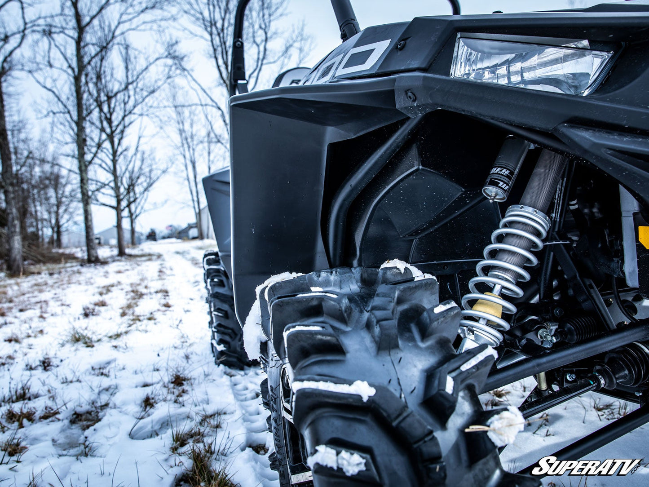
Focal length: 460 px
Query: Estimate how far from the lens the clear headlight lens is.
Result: Roughly 0.767 metres
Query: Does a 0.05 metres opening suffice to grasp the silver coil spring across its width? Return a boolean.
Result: False
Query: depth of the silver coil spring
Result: Roughly 0.898 metres
